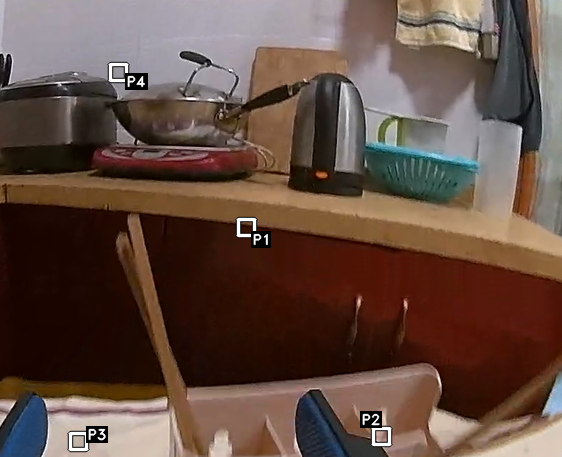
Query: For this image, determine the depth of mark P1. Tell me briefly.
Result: Somewhere near 0.665 m.
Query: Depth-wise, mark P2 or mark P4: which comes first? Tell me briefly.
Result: Mark P2, by the look of it.
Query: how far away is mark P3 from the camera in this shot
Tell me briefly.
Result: Estimated at 0.357 m.
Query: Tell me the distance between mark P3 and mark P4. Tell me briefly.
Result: 1.163 m
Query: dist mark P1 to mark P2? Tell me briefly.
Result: That's roughly 0.427 m.
